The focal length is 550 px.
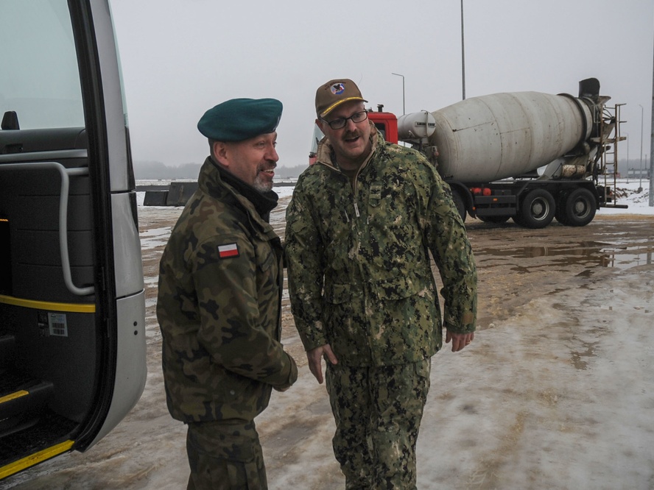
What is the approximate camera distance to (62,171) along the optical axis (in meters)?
2.46

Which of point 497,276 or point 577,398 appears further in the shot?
point 497,276

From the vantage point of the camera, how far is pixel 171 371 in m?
1.89

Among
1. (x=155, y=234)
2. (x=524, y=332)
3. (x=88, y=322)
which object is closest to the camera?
(x=88, y=322)

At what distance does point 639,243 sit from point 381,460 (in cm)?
1047

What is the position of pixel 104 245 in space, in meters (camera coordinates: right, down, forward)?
(-1.03, 0.00, 2.56)

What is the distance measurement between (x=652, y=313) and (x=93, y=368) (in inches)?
212

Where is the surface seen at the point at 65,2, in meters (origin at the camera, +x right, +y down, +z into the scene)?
(-1.26, -1.17, 2.67)

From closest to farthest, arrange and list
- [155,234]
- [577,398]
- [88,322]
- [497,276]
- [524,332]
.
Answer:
1. [88,322]
2. [577,398]
3. [524,332]
4. [497,276]
5. [155,234]

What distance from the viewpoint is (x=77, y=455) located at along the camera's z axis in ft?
10.5

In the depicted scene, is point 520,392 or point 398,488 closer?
point 398,488

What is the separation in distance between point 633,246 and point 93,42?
10620 millimetres

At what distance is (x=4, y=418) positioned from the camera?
2.71 m

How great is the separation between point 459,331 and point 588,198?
1371 cm

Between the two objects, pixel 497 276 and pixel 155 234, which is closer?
pixel 497 276

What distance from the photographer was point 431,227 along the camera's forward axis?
2501mm

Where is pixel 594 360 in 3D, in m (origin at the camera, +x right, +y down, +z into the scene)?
(2.11, 0.91, 4.39)

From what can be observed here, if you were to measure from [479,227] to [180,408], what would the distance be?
557 inches

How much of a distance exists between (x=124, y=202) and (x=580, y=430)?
9.25 ft

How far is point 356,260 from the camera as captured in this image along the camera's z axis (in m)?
2.44

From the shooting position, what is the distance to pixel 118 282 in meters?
2.60

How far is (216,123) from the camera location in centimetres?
190

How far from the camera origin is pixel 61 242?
2.46 metres
